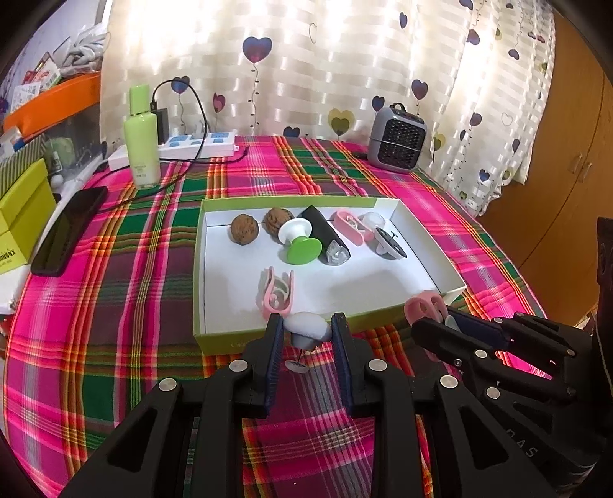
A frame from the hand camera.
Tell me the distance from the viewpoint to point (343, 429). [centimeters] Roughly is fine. 13 centimeters
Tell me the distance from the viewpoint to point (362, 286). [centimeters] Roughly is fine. 22 centimeters
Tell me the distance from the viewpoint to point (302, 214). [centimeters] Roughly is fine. 25 centimeters
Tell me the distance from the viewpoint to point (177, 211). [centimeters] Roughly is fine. 25 centimeters
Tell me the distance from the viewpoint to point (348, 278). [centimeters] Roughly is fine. 22 centimeters
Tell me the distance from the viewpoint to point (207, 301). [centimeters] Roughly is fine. 18 centimeters
